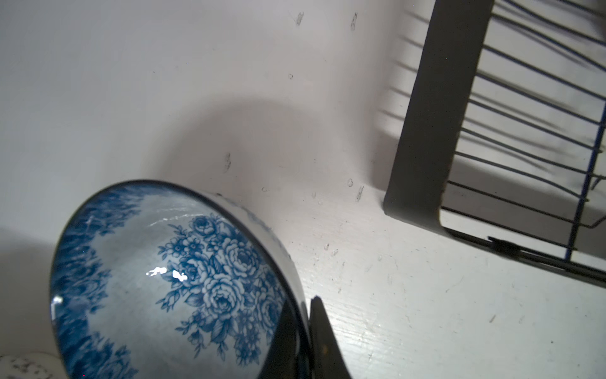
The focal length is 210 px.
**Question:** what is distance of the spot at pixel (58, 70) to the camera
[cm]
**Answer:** 13.4 cm

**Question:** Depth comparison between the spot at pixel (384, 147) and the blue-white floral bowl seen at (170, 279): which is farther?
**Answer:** the spot at pixel (384, 147)

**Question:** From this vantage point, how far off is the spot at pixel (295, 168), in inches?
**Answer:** 6.1 in

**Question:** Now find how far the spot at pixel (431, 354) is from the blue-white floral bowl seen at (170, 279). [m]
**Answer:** 0.209 m

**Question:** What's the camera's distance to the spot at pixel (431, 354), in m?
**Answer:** 0.177 m

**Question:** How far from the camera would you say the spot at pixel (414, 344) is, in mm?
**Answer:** 175 mm

